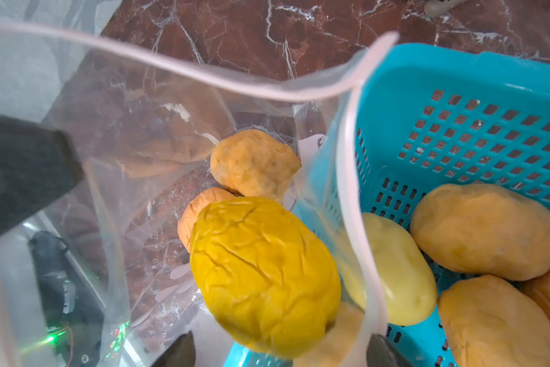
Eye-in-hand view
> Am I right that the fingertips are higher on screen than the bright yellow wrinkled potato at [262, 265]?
No.
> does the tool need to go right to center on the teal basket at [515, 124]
Yes.
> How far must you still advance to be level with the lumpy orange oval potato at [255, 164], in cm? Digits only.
14.0
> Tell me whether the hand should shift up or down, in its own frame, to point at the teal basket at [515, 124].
up
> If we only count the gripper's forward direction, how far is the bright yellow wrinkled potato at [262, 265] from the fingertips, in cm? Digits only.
1.1
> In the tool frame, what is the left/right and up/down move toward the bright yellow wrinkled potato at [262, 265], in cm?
0.7 left and 2.9 up
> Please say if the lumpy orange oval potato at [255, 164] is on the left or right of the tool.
left
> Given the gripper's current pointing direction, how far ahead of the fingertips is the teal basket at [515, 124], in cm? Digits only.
9.2
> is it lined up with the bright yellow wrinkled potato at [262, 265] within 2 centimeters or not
No.
